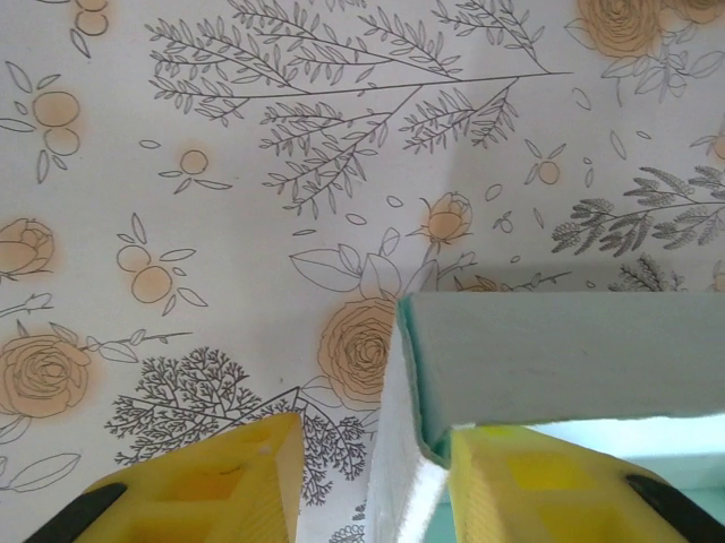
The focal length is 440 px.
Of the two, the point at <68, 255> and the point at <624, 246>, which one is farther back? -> The point at <624, 246>
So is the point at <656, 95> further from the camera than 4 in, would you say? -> Yes
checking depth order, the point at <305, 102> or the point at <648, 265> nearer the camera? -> The point at <305, 102>
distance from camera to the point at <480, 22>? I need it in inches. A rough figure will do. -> ~7 in
